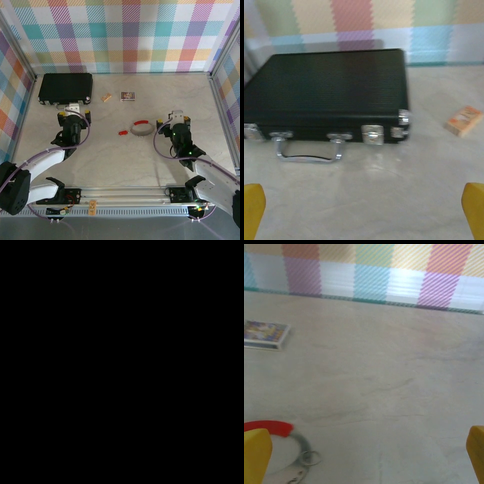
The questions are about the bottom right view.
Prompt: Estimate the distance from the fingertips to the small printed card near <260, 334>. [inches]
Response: 13.2

